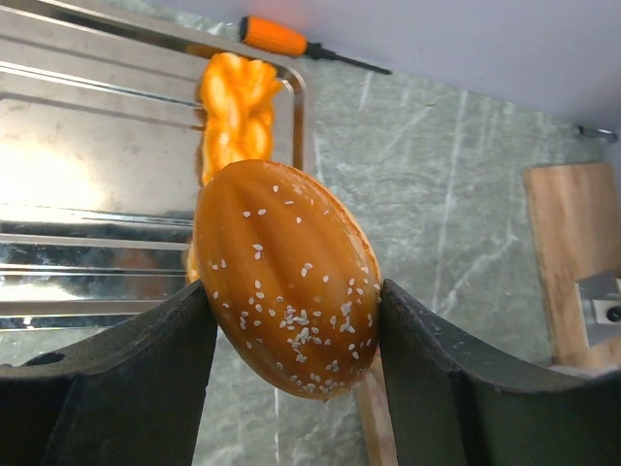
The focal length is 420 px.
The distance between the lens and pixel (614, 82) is 54 centimetres.
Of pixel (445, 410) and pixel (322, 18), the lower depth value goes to pixel (445, 410).
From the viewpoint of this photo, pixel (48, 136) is 32 centimetres away.
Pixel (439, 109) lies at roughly 53 centimetres from the camera.
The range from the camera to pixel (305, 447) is 40 centimetres.
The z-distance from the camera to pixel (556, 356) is 58 centimetres.
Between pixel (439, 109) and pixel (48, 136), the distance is 43 centimetres.
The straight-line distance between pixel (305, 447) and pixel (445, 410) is 37 centimetres.
